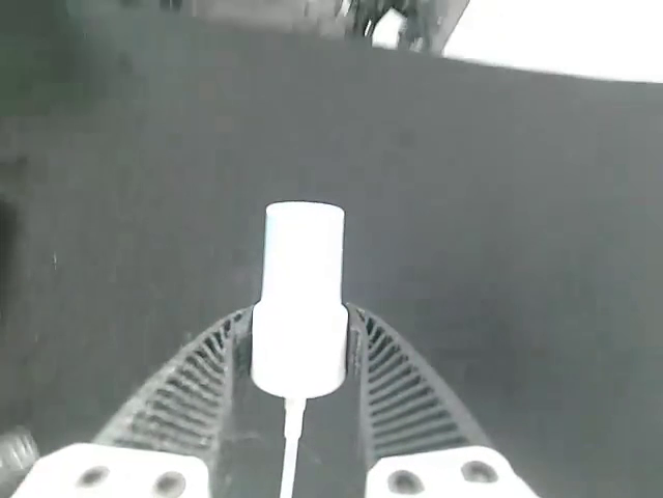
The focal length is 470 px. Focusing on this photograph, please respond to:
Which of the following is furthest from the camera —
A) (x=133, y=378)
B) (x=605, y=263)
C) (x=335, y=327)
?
(x=605, y=263)

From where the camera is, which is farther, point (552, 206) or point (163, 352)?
point (552, 206)

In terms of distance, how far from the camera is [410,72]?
17.22 inches

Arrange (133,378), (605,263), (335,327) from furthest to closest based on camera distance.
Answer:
(605,263), (133,378), (335,327)

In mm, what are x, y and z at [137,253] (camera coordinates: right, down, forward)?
(-132, 6, 331)

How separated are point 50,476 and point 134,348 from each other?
249 millimetres

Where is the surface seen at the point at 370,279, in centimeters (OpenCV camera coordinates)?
(3.4, 2.6, 35.0)

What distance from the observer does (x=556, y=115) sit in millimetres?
444

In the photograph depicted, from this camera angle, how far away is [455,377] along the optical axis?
0.331 m

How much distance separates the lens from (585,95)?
0.459 metres

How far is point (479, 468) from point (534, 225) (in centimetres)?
35.1

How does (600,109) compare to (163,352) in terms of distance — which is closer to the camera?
(163,352)

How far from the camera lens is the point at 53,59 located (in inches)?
14.81

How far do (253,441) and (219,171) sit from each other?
0.648ft

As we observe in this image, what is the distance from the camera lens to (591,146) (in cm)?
43.4

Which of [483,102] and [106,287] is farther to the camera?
[483,102]

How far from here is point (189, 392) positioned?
0.310 feet

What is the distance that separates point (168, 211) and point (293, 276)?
256 mm

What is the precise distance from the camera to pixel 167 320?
316 mm

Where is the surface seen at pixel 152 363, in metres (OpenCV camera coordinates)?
(-0.111, 0.077, 0.303)

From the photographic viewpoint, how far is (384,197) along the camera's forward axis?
1.250 ft

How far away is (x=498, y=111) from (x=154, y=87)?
304 mm

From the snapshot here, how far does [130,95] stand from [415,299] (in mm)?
276
